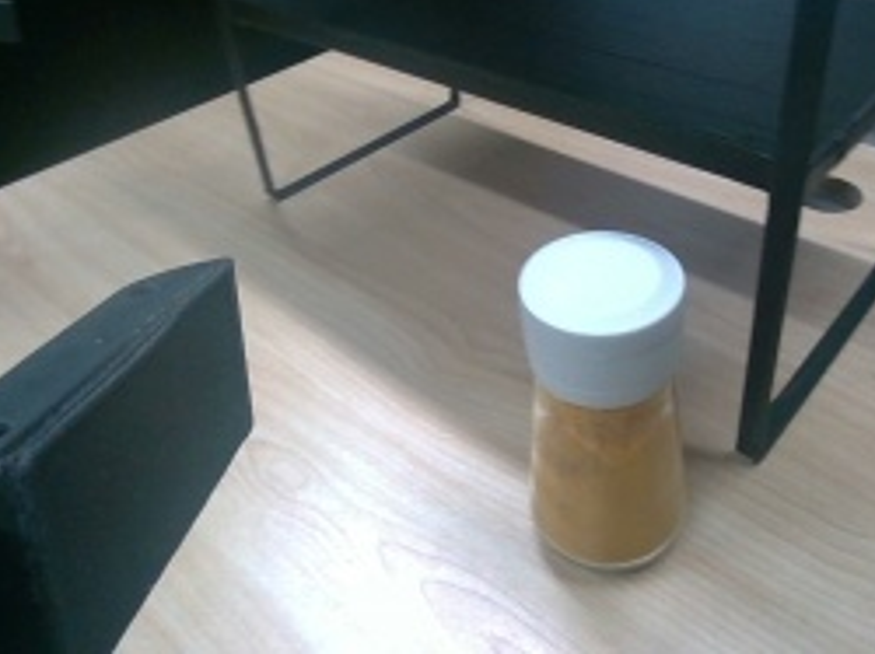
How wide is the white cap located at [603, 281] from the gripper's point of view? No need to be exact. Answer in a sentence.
Side to side, the width of the white cap located at [603, 281] is about 6 cm.
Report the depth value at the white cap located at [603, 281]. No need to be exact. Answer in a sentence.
The depth of the white cap located at [603, 281] is 28 cm.
